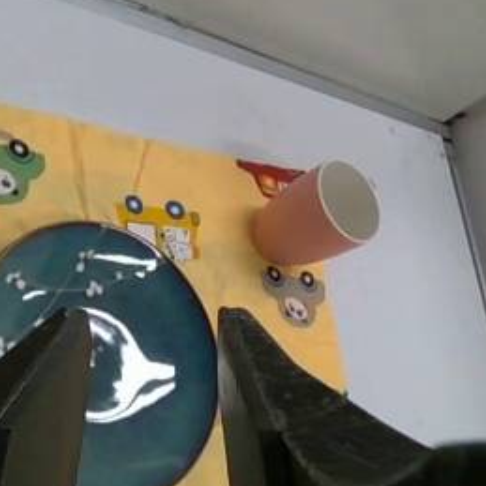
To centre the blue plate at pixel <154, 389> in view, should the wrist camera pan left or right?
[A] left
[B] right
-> [A] left
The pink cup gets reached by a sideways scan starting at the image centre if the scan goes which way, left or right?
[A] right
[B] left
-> [A] right
